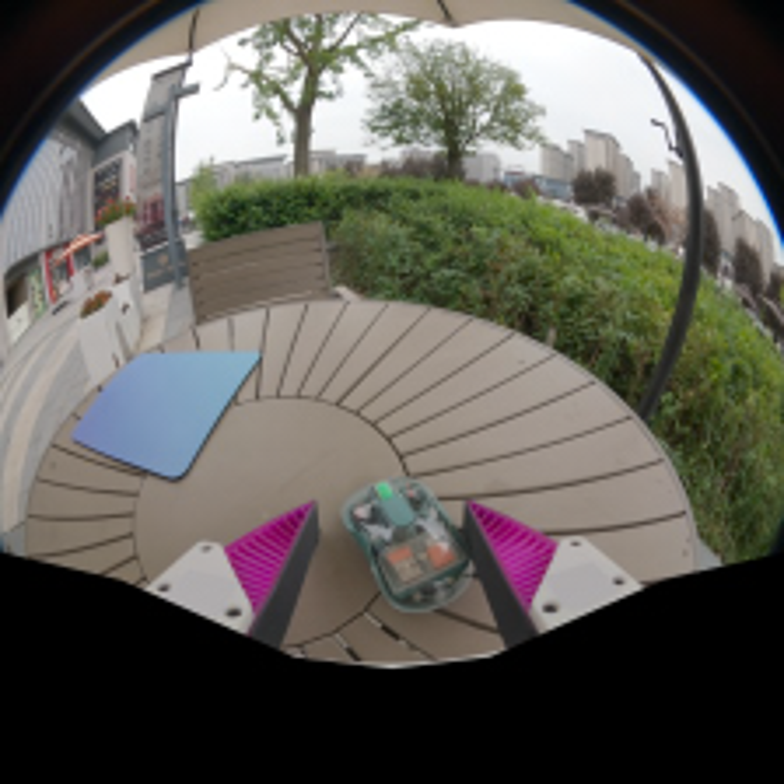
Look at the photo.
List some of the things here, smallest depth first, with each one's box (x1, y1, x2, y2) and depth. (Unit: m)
1. blue mat: [74, 354, 259, 480], 0.277 m
2. brown slatted chair: [189, 224, 357, 326], 0.891 m

